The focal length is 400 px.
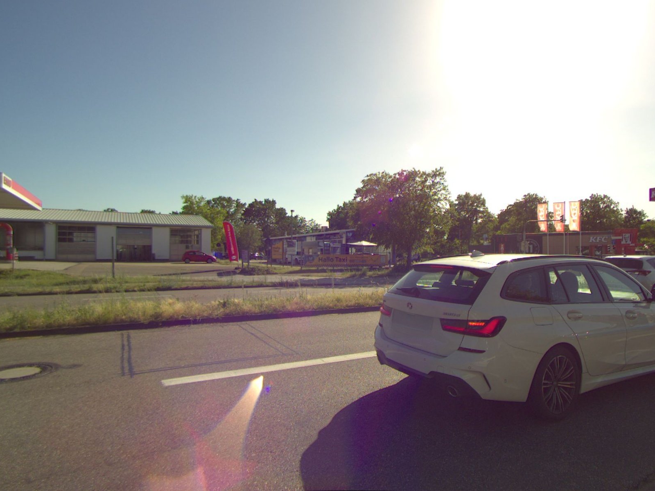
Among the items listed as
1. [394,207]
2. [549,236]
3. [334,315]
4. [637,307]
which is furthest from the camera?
[549,236]

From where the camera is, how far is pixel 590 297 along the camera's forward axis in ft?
13.3

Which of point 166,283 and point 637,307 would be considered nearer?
point 637,307

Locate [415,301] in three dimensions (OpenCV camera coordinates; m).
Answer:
(0.82, 0.50, 3.67)

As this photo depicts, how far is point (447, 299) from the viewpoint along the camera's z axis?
347 cm

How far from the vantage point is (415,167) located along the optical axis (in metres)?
32.0

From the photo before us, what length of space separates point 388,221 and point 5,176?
1055 inches

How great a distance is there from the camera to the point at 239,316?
340 inches

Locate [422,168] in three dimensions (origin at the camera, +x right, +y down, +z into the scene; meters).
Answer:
(7.98, -6.19, 33.15)

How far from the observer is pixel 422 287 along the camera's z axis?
3.75 m

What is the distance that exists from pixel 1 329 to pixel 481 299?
749 cm

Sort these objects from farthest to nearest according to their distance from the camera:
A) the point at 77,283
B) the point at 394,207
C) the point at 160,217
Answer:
the point at 160,217 > the point at 394,207 > the point at 77,283

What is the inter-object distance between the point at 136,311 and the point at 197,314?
3.62 feet

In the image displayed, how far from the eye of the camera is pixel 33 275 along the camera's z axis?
73.7ft

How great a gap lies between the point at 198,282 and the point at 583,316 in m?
19.1

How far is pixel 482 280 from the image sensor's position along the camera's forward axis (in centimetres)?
348

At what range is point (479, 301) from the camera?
3316 mm

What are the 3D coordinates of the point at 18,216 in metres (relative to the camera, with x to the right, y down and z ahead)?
(-33.95, -3.06, 46.86)

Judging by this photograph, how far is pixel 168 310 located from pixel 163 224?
161 feet

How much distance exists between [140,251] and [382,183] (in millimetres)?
36734

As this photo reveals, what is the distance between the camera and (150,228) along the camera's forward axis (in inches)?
2093

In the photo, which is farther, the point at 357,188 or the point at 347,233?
the point at 347,233

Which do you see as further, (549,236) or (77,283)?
(549,236)
